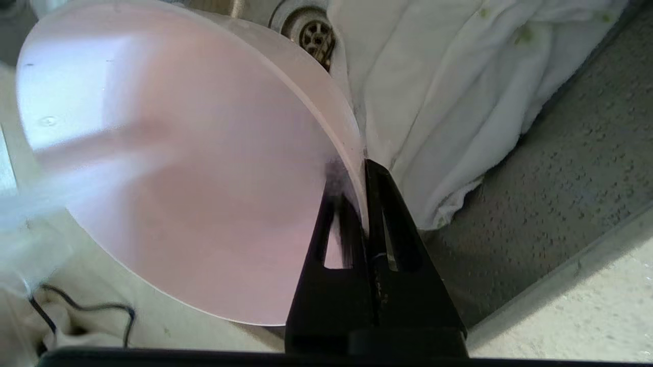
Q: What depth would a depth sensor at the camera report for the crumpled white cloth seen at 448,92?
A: 0.350 m
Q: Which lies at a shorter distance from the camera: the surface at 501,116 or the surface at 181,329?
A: the surface at 501,116
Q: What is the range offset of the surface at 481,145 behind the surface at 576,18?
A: 0.071 m
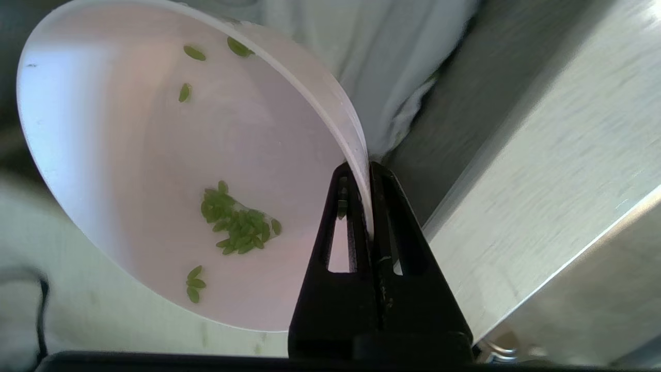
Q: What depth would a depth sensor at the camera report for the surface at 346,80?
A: 0.377 m
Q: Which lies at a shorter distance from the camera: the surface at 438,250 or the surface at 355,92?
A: the surface at 438,250
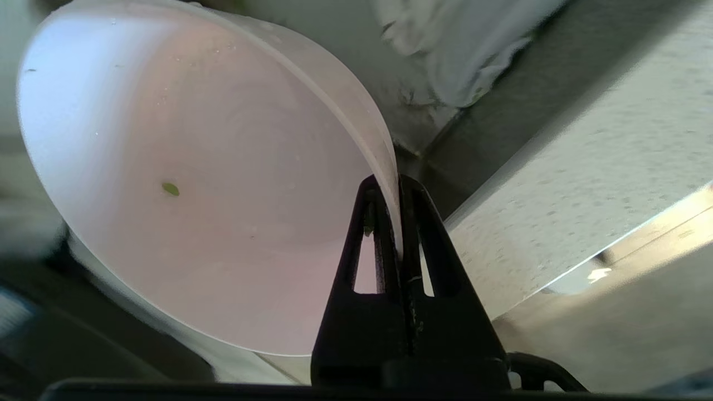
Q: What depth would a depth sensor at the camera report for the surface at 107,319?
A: 0.430 m
